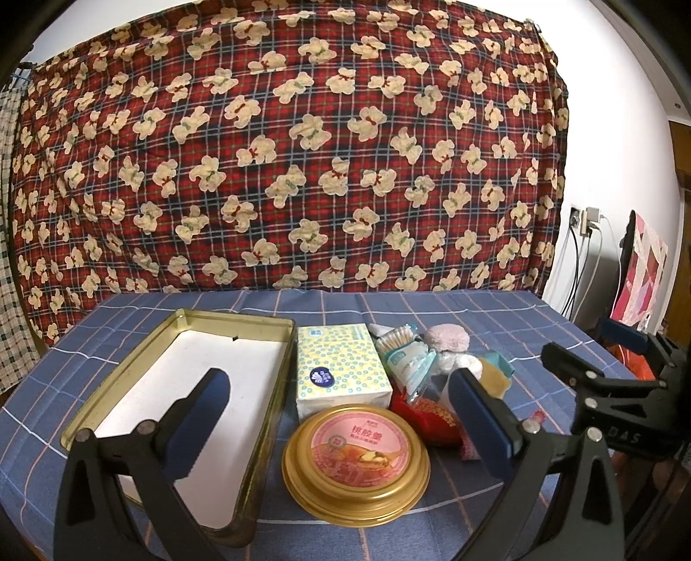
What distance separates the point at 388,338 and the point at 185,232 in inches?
17.27

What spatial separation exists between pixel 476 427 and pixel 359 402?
172mm

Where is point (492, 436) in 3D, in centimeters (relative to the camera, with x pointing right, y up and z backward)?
(5.1, -4.7, -6.7)

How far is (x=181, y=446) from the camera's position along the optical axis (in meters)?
0.064

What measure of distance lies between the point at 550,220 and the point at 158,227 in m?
0.983

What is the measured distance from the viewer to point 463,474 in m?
0.189

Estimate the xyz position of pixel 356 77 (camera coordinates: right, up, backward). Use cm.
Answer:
(3.6, 42.7, -38.8)

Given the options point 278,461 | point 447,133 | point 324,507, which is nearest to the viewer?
point 324,507

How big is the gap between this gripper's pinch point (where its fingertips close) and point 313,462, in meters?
0.092

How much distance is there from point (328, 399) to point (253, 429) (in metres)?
0.085

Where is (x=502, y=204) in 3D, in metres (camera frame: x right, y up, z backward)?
(0.407, 0.225, -0.535)

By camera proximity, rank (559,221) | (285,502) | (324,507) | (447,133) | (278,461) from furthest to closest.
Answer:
(559,221), (447,133), (278,461), (285,502), (324,507)

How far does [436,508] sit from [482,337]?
13.30 inches

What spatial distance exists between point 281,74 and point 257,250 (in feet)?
1.215

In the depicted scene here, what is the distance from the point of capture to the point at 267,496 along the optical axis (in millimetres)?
169

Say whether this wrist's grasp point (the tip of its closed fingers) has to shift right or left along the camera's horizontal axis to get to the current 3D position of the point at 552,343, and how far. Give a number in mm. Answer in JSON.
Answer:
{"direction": "right", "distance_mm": 139}

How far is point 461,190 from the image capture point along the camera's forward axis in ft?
1.737

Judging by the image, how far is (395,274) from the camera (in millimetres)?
598

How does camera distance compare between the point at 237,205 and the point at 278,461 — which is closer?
the point at 278,461

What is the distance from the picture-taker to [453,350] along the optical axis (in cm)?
35.3

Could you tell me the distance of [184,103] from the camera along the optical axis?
356 millimetres

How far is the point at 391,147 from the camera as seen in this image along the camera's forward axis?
46.3 cm

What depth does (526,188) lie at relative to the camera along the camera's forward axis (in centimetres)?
54.0

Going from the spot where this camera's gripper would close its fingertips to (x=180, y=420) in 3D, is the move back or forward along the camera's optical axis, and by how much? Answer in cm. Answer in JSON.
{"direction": "back", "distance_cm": 6.2}

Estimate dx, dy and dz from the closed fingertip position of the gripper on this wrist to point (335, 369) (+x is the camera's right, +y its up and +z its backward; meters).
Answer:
(-0.002, -0.041, -0.129)

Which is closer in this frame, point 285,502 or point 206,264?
point 285,502
